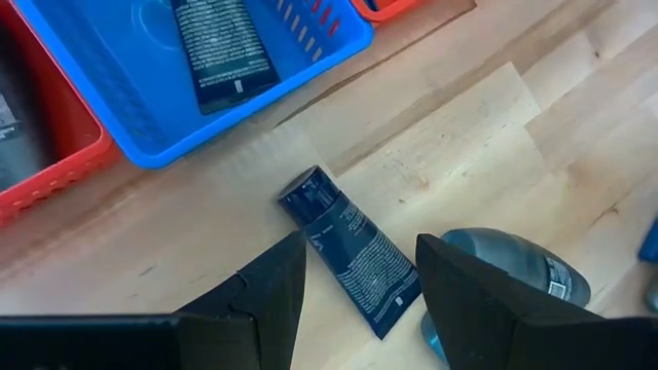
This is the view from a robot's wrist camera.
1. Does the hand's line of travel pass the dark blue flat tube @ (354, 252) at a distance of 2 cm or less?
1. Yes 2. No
2.
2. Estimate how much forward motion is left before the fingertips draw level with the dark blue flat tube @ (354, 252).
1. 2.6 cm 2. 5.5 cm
2.
